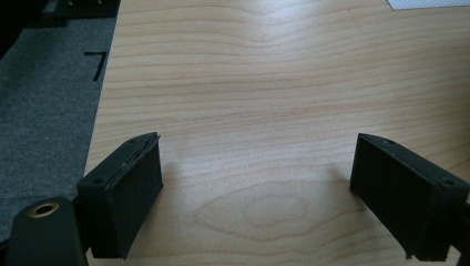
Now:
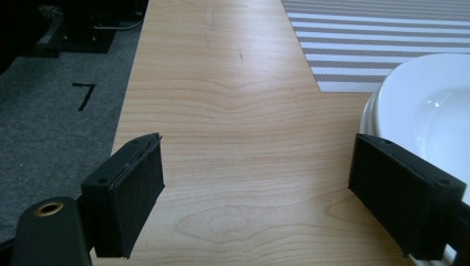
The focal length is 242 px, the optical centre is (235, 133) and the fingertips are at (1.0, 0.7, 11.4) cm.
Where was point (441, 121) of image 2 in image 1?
out of view
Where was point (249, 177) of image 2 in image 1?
[301, 138]
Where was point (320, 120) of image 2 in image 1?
[398, 49]
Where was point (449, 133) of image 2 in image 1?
out of view
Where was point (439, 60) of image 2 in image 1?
out of view
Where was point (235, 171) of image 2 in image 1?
[278, 129]
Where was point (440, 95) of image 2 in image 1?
out of view
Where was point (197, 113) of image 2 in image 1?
[216, 50]
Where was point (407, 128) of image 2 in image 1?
out of view
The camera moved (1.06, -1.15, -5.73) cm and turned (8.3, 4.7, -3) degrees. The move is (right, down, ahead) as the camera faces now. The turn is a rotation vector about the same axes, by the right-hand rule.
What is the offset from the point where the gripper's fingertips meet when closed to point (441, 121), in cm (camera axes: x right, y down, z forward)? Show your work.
Same point in image 1: out of view, so can't triangulate
Depth ≈ 17.9 cm
Right of the camera ≈ 15.5 cm
Down from the camera ≈ -0.9 cm
Offset = (right, down, depth) − fingertips = (15.5, -0.9, 17.9) − (1.0, 0.7, 11.4) = (14.5, -1.6, 6.5) cm
If I closed now, would that point be between the fingertips? no
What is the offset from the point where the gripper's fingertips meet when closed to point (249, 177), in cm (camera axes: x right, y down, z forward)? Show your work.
Same point in image 1: (301, 138)
Lens distortion: small
Corrected for the turn = (301, 138) rotated by (-8.3, -4.7, 3) degrees = (280, 176)
Disparity in x = 280 − 249 = 31 px
Pixels from centre = 280 − 235 = 45 px
Depth = (focal length × move right − pixels from centre × move ahead) ÷ disparity = (242 × 1.06 − 45 × (-5.73)) ÷ 31 = (256.52 − (-257.85)) ÷ 31 = 514.37 ÷ 31 = 16.6 cm
Right of the camera = (x − centre x) × depth ÷ focal length = (249 − 235) × 16.6 ÷ 242 = 1.0 cm
Down from the camera = (y − centre y) × depth ÷ focal length = (177 − 133) × 16.6 ÷ 242 = 3.0 cm
Offset = (right, down, depth) − fingertips = (1.0, 3.0, 16.6) − (1.0, 0.7, 11.4) = (0.0, 2.3, 5.2) cm
If I closed now, would that point be between the fingertips? no
